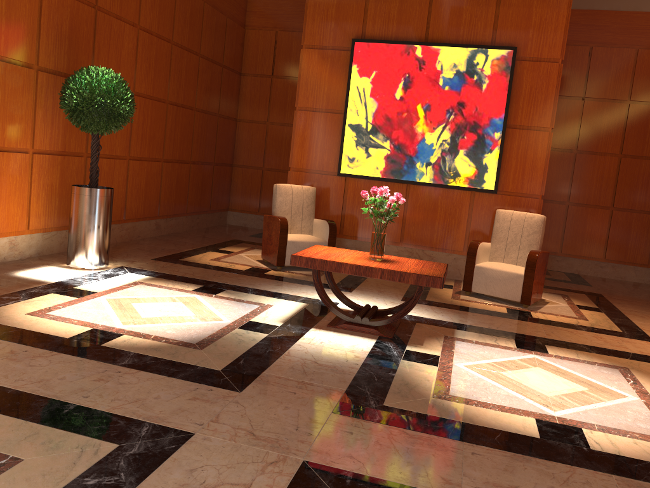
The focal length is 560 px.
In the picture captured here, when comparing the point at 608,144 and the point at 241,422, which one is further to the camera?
the point at 608,144

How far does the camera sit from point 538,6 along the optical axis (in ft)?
21.6

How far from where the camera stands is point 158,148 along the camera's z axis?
7.64 m

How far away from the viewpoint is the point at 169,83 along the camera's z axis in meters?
7.72

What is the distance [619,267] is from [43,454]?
27.9 ft

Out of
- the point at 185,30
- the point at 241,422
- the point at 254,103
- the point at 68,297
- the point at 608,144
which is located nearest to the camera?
the point at 241,422

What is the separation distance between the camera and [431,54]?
687cm

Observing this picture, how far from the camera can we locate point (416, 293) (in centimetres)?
424

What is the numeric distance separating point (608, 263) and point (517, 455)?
696 centimetres

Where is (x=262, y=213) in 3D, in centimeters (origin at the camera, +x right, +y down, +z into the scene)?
(-111, -15, 1000)

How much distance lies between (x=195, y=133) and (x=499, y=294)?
5.09 meters

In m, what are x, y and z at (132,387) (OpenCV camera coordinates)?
(-0.99, 0.86, 2.90)

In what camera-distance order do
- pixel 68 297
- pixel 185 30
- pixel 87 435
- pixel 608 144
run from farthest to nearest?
1. pixel 608 144
2. pixel 185 30
3. pixel 68 297
4. pixel 87 435

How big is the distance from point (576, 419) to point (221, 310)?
2657 mm

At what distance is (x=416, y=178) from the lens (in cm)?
702

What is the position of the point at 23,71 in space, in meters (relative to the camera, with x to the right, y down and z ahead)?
(-2.82, -1.40, 5.25)

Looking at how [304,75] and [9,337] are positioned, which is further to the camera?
[304,75]

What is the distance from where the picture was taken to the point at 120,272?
17.9 feet

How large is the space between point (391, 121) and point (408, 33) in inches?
43.3

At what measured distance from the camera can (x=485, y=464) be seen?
2.51 metres

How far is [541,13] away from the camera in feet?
21.6

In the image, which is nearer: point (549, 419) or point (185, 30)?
point (549, 419)

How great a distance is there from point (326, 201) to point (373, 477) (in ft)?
17.3
